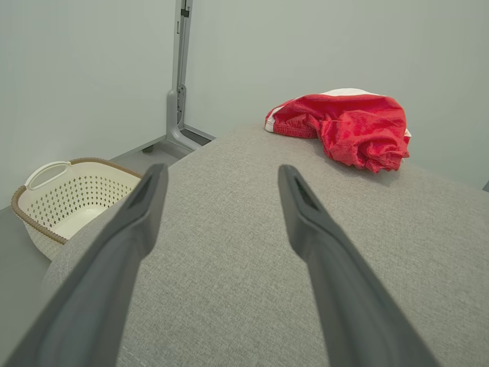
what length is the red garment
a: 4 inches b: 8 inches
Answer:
b: 8 inches
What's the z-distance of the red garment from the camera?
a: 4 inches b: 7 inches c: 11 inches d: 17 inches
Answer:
d: 17 inches
